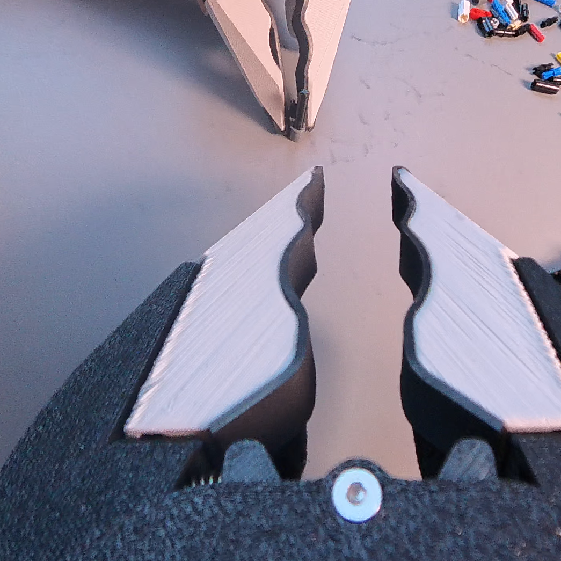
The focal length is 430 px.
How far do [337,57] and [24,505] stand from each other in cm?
23.8

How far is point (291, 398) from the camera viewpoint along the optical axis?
0.245 ft

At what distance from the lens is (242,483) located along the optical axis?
5.9 cm

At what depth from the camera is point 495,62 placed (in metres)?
0.241

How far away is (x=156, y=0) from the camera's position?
23.8 cm

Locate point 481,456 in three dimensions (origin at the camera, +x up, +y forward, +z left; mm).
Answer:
(-24, 59, -28)

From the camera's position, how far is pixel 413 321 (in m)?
0.079

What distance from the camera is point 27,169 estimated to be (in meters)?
0.197

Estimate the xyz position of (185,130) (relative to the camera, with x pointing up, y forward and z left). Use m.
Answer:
(0.072, 0.208, 0.043)

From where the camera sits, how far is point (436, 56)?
0.785 feet

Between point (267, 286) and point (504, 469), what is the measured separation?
0.172ft

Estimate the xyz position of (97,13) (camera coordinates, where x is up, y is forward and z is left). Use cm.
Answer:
(14.2, 23.2, 9.4)

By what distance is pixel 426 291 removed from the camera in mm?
88

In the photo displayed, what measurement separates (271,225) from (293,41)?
0.177 metres

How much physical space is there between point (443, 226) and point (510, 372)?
0.042 metres

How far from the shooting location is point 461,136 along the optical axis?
217 millimetres
